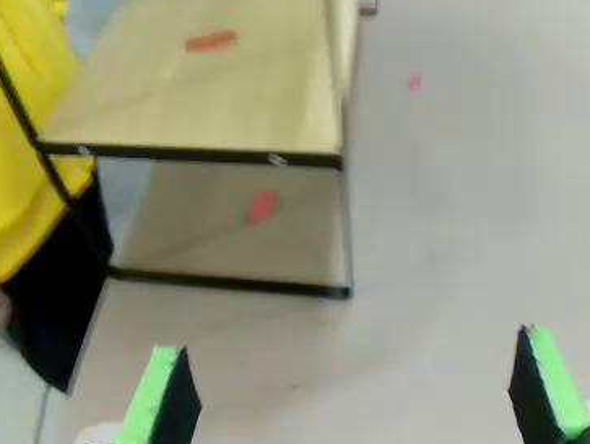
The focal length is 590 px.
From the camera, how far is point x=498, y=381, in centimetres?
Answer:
roughly 40.0 cm
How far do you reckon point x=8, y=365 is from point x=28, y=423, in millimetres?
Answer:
roughly 179 mm
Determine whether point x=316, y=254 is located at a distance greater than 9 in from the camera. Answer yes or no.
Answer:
yes
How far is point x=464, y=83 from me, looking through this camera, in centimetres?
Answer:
roughly 59.4 cm
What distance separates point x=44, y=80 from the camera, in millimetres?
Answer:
roughly 637 mm
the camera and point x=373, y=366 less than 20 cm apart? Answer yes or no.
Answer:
no
